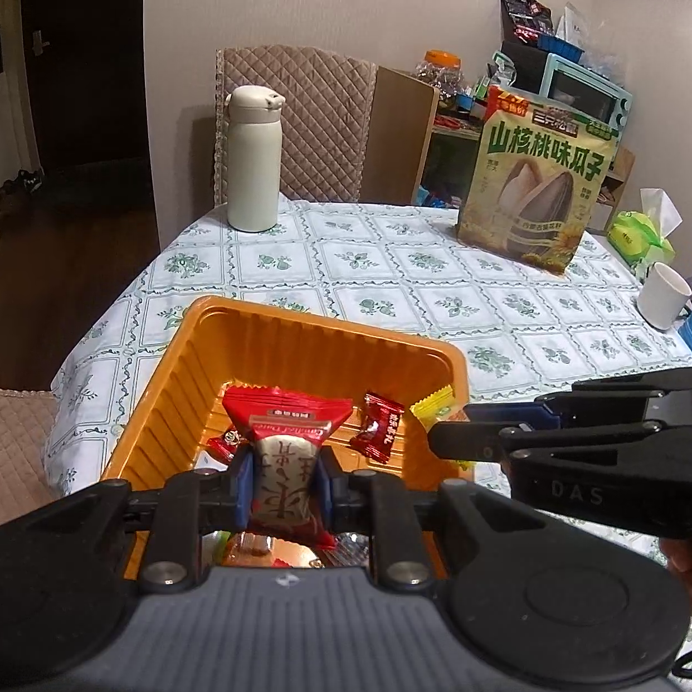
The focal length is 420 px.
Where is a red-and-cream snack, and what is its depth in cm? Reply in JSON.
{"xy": [286, 426], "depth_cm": 14.5}
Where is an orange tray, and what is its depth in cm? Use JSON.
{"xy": [224, 340], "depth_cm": 32.8}
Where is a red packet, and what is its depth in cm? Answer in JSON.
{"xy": [373, 441], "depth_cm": 30.3}
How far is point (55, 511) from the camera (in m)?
0.075
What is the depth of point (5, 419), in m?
0.658
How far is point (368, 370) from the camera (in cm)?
31.9
